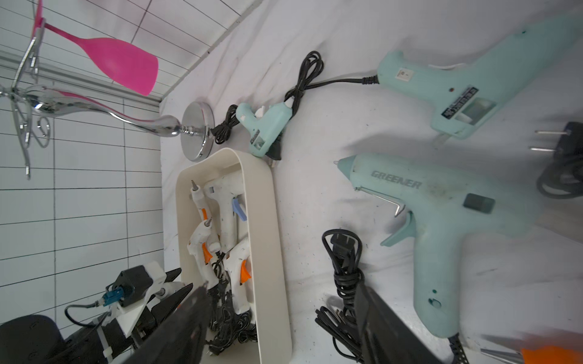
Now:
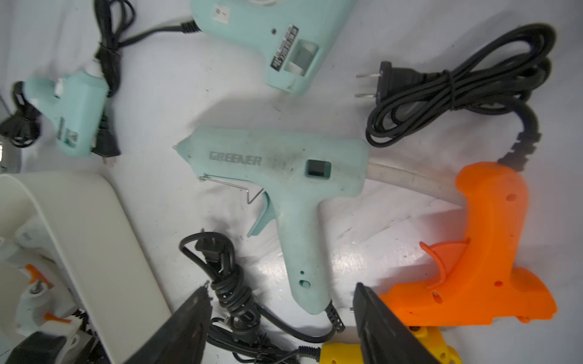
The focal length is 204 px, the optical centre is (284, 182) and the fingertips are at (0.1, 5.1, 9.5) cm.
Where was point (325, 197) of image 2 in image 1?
[479, 229]
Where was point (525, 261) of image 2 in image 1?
out of view
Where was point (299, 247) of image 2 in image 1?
[437, 266]
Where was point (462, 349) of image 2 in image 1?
out of view
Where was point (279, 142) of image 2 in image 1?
[440, 174]
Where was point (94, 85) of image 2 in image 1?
[287, 113]
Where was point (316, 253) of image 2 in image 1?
[454, 279]
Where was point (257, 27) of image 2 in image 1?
[435, 85]
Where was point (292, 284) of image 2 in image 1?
[418, 300]
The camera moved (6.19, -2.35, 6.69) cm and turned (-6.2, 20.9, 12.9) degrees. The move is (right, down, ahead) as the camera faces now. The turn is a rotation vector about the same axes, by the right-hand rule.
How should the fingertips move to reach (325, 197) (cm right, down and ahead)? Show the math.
Same point in image 1: (479, 229)
Lens distortion: small
Corrected for the turn = (479, 229) rotated by (6.2, -20.9, -12.9) degrees = (371, 171)
Disparity in x = 371 - 325 = 46 px
Pixels from centre = 371 - 284 = 87 px
Depth = (focal length * move right - pixels from centre * move ahead) / disparity = (204 * 6.19 - 87 * 6.69) / 46 = (1262.76 - 582.03) / 46 = 680.73 / 46 = 14.8 cm
Right of the camera = (x - centre x) * depth / focal length = (325 - 284) * 14.8 / 204 = 3.0 cm
Down from the camera = (y - centre y) * depth / focal length = (197 - 182) * 14.8 / 204 = 1.1 cm
Offset = (right, down, depth) - fingertips = (3.0, 1.1, 14.8) - (0.1, 5.1, 9.5) = (2.9, -4.0, 5.3) cm
If I closed now, would that point be between the fingertips? no
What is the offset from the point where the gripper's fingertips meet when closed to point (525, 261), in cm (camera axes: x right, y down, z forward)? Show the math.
Same point in image 1: out of view, so can't triangulate
Depth ≈ 14.5 cm
Right of the camera ≈ 17.2 cm
Down from the camera ≈ 5.3 cm
Offset = (right, down, depth) - fingertips = (17.2, 5.3, 14.5) - (0.1, 5.1, 9.5) = (17.1, 0.2, 5.0) cm
If I closed now, would that point be between the fingertips? no
